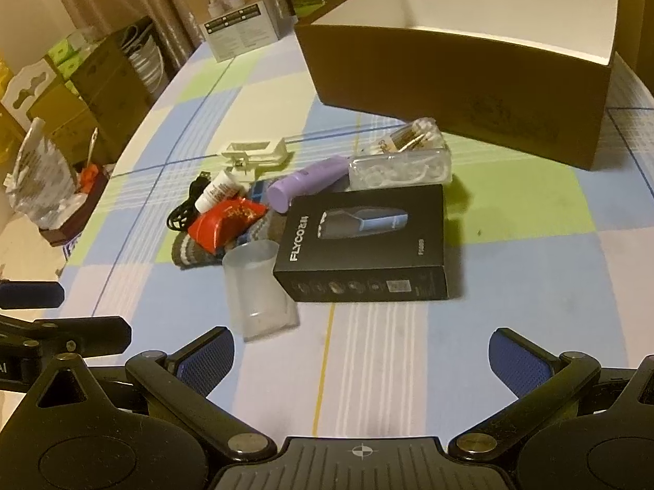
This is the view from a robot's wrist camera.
Which one is less deep in the scene, the black FLYCO box at pixel <367, 245> or the purple tube at pixel <311, 179>? Return JSON.

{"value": "black FLYCO box"}

What is the depth value of the brown box at pixel <503, 54>? Give it in millimeters. Roughly is fine. Return JSON.

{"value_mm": 288}

How wide is the black FLYCO box at pixel <367, 245> from the gripper's point of view? Give it in millimeters. Roughly is fine. Return JSON.

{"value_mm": 87}

